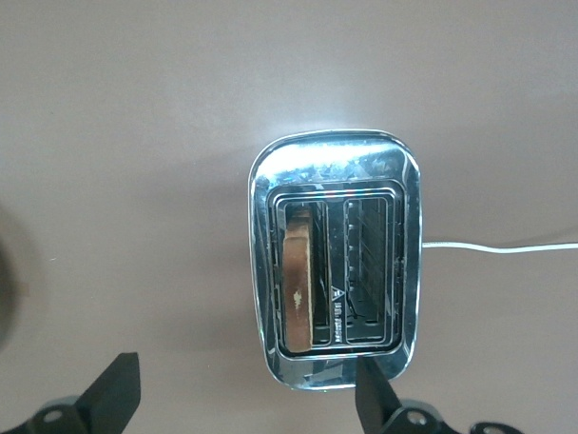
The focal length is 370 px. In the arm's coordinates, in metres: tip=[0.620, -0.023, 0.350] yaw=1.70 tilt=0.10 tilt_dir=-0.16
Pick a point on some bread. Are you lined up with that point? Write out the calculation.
Bread: at (299, 286)
Where the gripper would land: (267, 255)
Gap right in the image ≈ 0.027 m
Gap up in the image ≈ -0.012 m
Image right, in the arm's axes = (cos(yaw), sin(yaw)) = (cos(1.70), sin(1.70)) = (-0.129, 0.992)
Image up, in the arm's axes = (-sin(yaw), cos(yaw)) = (-0.992, -0.129)
Move = gap right × image right + gap up × image up = 0.027 × (-0.129, 0.992) + (-0.012) × (-0.992, -0.129) = (0.008, 0.028) m
Goal = tip + move = (0.620, -0.023) + (0.008, 0.028) = (0.628, 0.005) m
Distance to move = √(0.008² + 0.028²) = 0.029 m
Lined up (within 0.02 m)? 0.029 ≥ 0.02, so no
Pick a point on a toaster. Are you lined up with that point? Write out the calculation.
Toaster: at (336, 171)
Where the gripper would land: (267, 255)
Gap right in the image ≈ 0.059 m
Gap up in the image ≈ 0.075 m
Image right, in the arm's axes = (cos(yaw), sin(yaw)) = (cos(1.70), sin(1.70)) = (-0.129, 0.992)
Image up, in the arm's axes = (-sin(yaw), cos(yaw)) = (-0.992, -0.129)
Move = gap right × image right + gap up × image up = 0.059 × (-0.129, 0.992) + 0.075 × (-0.992, -0.129) = (-0.082, 0.049) m
Goal = tip + move = (0.620, -0.023) + (-0.082, 0.049) = (0.538, 0.026) m
Distance to move = √((-0.082)² + 0.049²) = 0.096 m
Lined up (within 0.02 m)? 0.096 ≥ 0.02, so no
